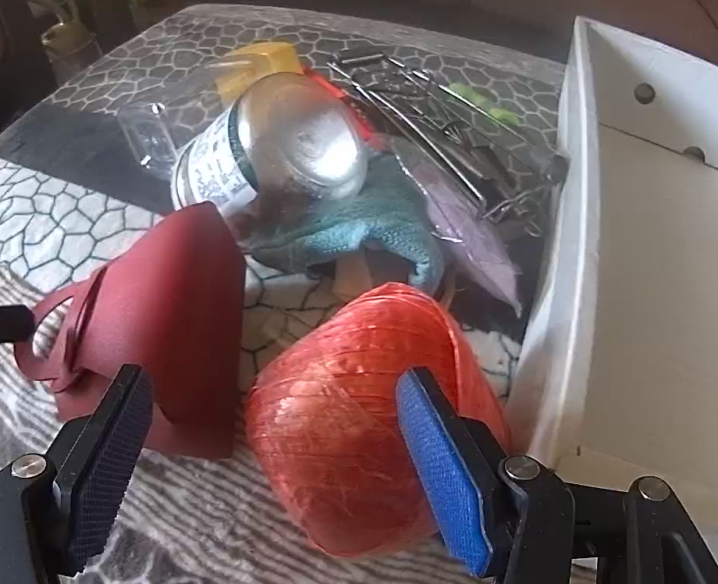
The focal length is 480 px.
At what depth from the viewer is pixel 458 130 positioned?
1.078 feet

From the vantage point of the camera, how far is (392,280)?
0.853 feet

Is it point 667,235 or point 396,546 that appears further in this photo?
point 667,235

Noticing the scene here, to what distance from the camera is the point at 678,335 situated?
0.880 ft

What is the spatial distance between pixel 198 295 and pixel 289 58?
20.7 centimetres

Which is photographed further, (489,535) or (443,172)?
(443,172)

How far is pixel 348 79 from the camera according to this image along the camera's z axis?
30.8 centimetres

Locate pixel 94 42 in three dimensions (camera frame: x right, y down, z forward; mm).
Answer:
(-684, -660, 1006)

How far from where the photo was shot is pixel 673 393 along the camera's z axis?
24.5 cm

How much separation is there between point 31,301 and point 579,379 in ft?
1.008

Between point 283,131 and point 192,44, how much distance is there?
1.158 ft

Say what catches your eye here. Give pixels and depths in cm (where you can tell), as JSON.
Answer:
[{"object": "tipped glass jar", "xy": [278, 163]}, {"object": "orange twine ball", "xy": [356, 429], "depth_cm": 14.6}, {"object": "white container", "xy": [699, 319]}]

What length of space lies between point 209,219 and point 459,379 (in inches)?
5.63

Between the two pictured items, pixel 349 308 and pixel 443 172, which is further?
pixel 443 172

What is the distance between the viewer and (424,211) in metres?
0.243

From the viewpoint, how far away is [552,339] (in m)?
0.188

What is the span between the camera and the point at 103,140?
36.2cm

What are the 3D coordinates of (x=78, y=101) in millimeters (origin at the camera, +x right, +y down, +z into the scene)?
(-283, -194, 402)
